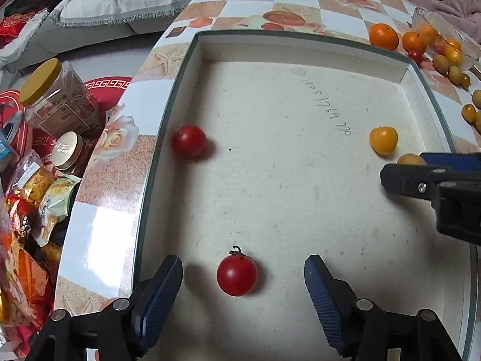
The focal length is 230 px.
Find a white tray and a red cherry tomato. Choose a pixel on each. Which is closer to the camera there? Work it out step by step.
White tray: pixel (287, 185), depth ≈ 14.6 cm
Red cherry tomato: pixel (237, 269), depth ≈ 11.2 cm
Comparison: 11.2 < 14.6
Answer: red cherry tomato
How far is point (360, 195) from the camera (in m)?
0.141
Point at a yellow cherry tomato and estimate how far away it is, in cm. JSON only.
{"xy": [383, 137], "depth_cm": 13.7}
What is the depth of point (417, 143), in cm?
15.5
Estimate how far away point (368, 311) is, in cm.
6.8
